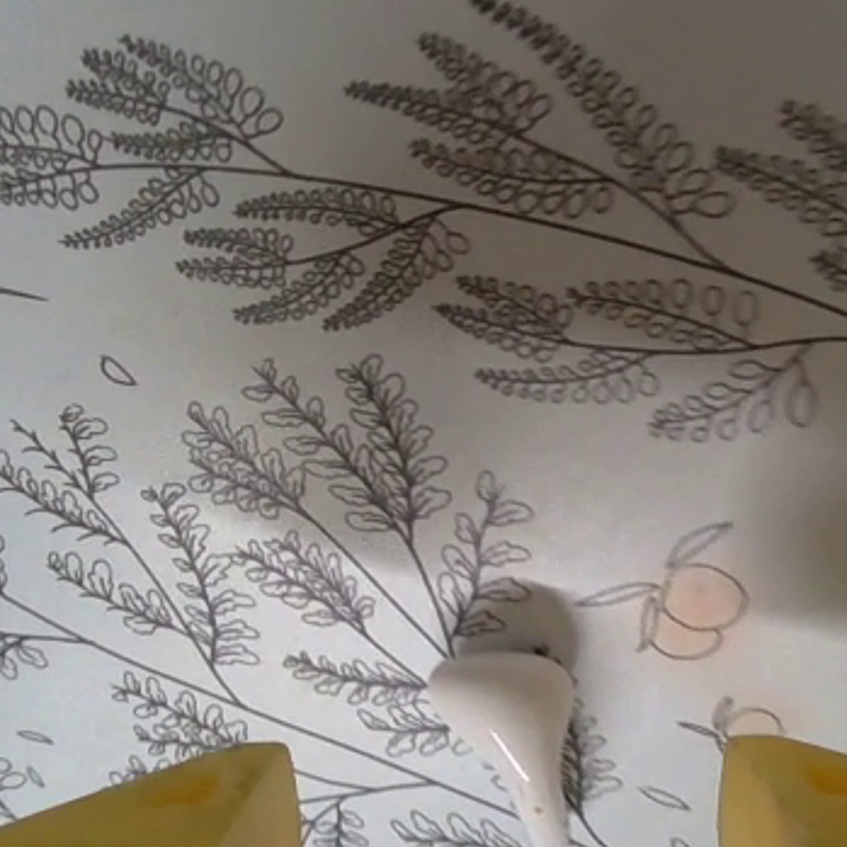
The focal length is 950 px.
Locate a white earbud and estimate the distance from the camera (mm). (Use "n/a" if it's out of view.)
(515, 722), 108 mm
